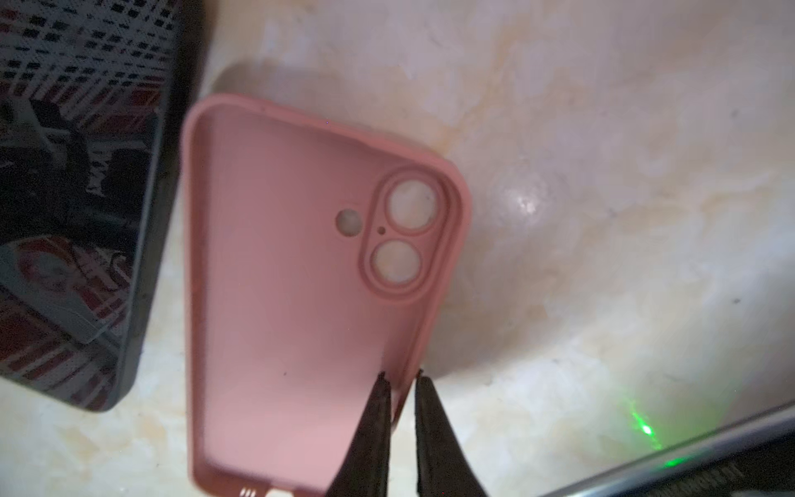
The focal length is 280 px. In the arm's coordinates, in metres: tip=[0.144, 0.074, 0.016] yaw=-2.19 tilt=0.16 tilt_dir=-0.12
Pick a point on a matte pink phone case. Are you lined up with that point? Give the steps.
Matte pink phone case: pixel (299, 325)
Going straight down, the gripper lands at: (400, 386)
Gap right in the picture ≈ -0.034 m
Gap up in the picture ≈ 0.022 m
Picture right, in the arm's axes = (cos(yaw), sin(yaw)) = (cos(-2.19), sin(-2.19)) = (-0.580, -0.814)
Picture up, in the arm's axes = (-sin(yaw), cos(yaw)) = (0.814, -0.580)
Move = gap right × picture right + gap up × picture up = -0.034 × (-0.580, -0.814) + 0.022 × (0.814, -0.580) = (0.038, 0.015) m
Goal = tip + move = (0.144, 0.074) + (0.038, 0.015) = (0.182, 0.089) m
Distance to move = √(0.038² + 0.015²) = 0.041 m
Lined up (within 0.02 m)? 0.041 ≥ 0.02, so no
